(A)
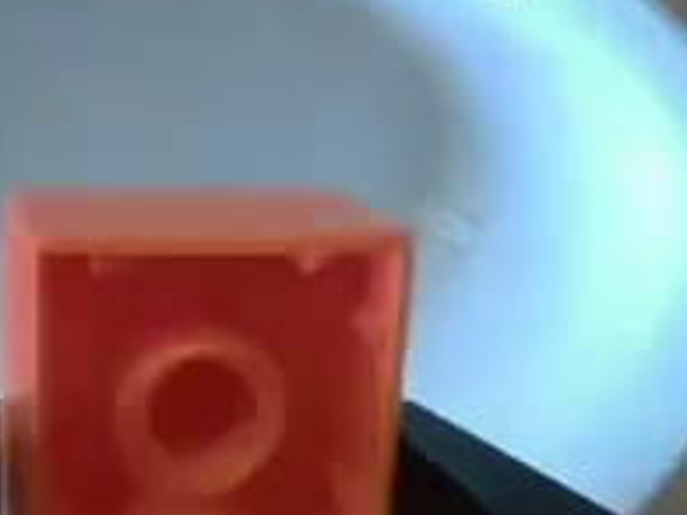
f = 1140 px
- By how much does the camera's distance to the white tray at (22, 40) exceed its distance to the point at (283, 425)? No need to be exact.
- 9 centimeters.
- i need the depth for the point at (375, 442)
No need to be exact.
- 9 centimeters.
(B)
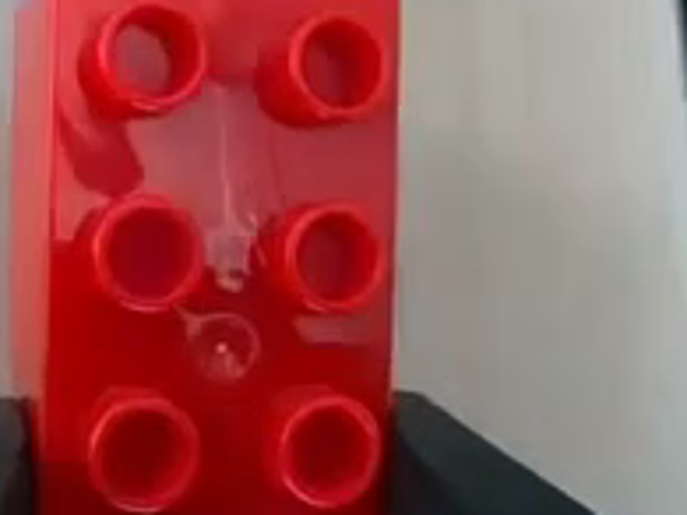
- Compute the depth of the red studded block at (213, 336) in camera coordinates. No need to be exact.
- 10 centimeters.
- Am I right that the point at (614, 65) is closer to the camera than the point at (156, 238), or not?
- Nope.
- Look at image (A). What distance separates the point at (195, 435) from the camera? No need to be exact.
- 9 centimeters.
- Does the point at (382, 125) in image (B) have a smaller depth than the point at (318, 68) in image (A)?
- Yep.
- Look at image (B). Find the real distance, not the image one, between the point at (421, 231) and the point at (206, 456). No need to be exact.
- 5 centimeters.
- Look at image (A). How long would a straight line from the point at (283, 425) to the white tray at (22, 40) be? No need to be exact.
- 11 centimeters.
